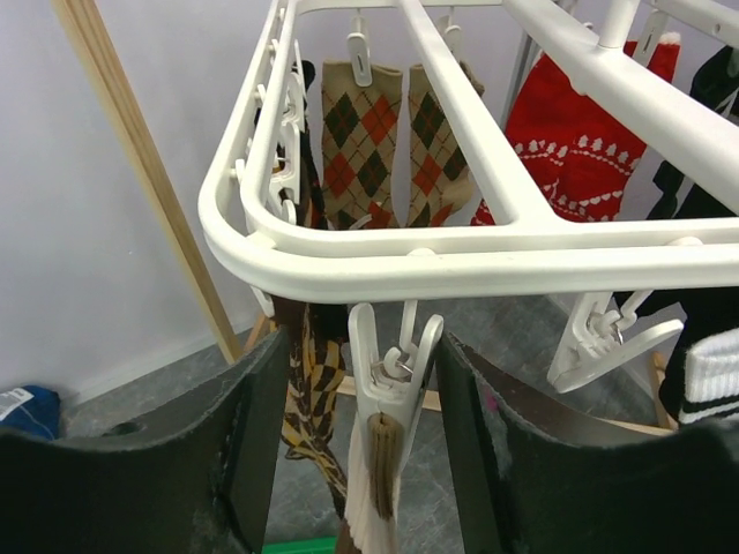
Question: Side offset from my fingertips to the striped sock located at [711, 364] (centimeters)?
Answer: Right: 14.0cm.

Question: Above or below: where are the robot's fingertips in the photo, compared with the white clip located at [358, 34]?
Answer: Below.

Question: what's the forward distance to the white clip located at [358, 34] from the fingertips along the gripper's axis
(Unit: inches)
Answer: Approximately 12.2in.

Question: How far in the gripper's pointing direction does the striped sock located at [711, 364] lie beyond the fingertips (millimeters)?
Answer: Approximately 8mm.

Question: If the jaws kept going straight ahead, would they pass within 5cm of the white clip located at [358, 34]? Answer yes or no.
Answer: Yes.

